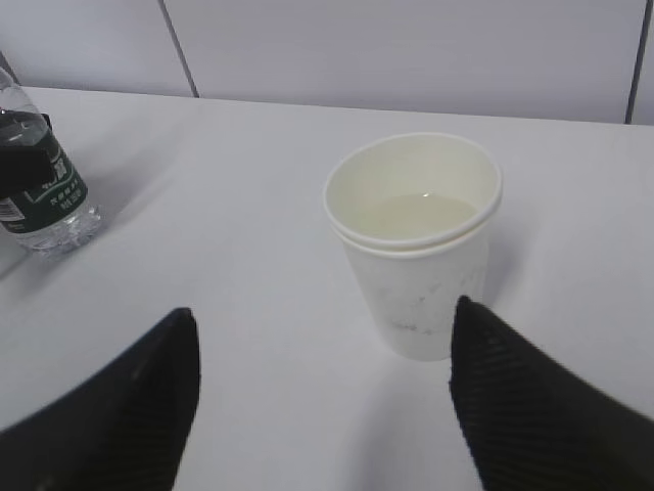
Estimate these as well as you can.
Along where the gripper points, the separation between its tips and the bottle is 8.9 inches.
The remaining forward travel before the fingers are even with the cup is 2.5 inches.
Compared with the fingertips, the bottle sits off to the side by 7.3 inches to the left.
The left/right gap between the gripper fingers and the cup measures 1.3 inches to the right.
